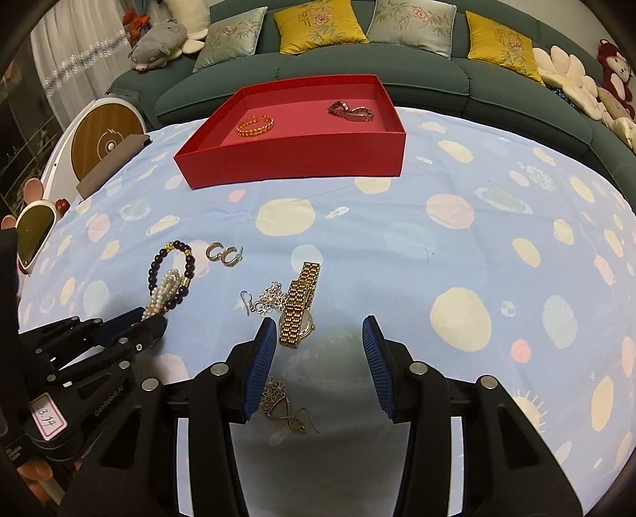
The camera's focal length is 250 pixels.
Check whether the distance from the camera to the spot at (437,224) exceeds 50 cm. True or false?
False.

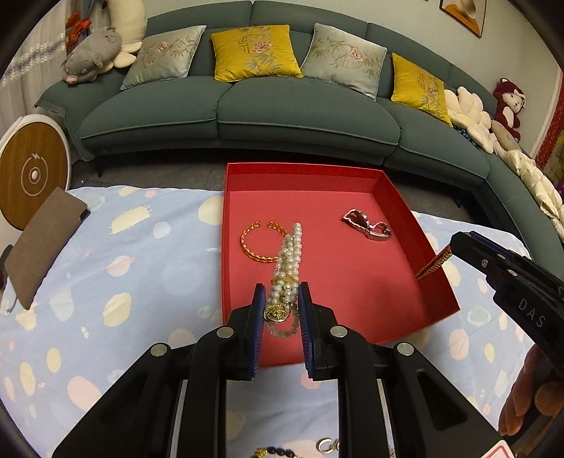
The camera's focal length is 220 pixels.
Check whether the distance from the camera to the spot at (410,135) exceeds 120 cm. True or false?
False.

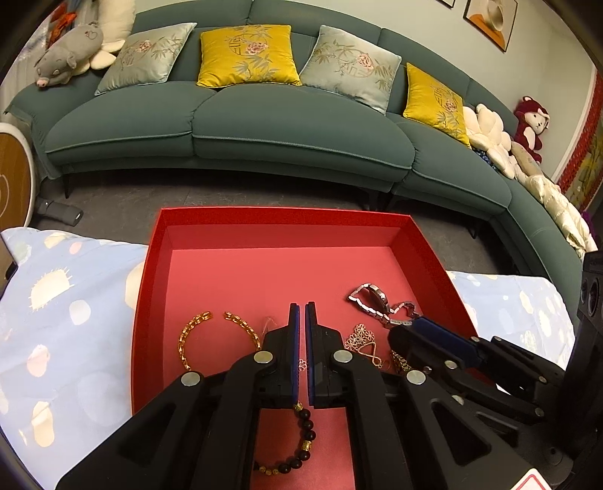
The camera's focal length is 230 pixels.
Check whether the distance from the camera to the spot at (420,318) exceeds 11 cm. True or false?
True.

